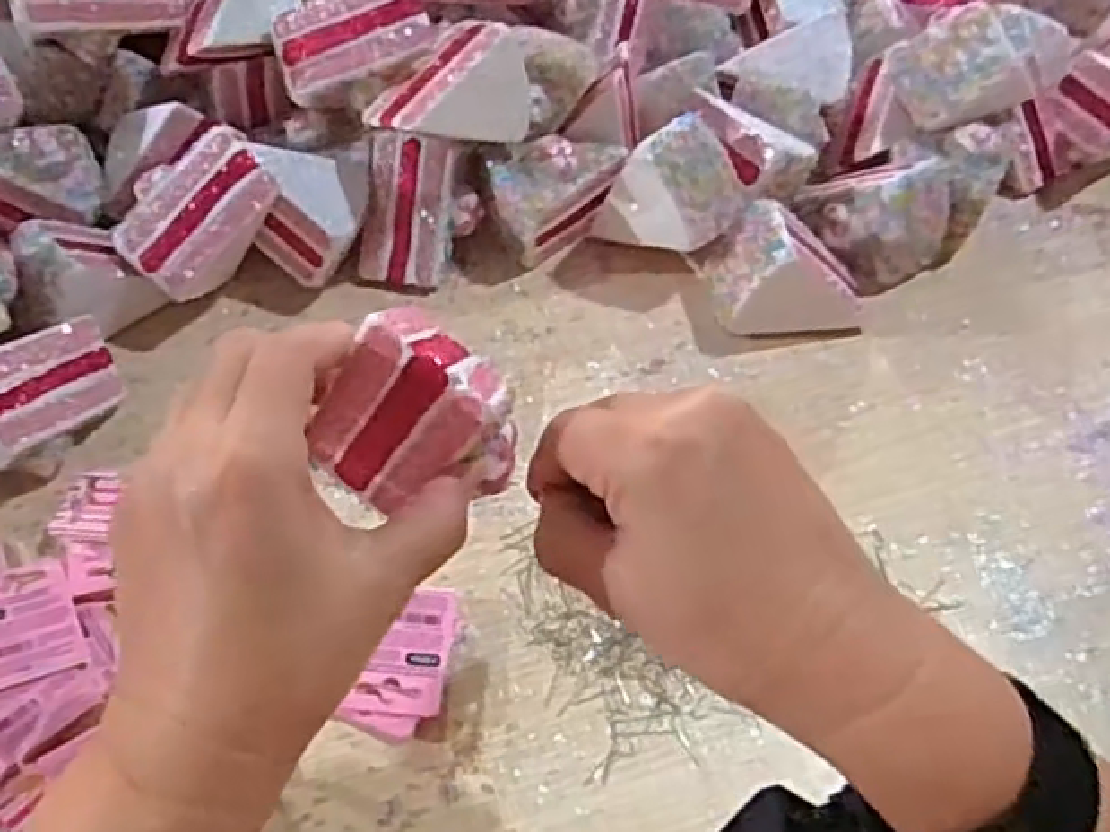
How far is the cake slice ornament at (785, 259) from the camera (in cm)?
57.4
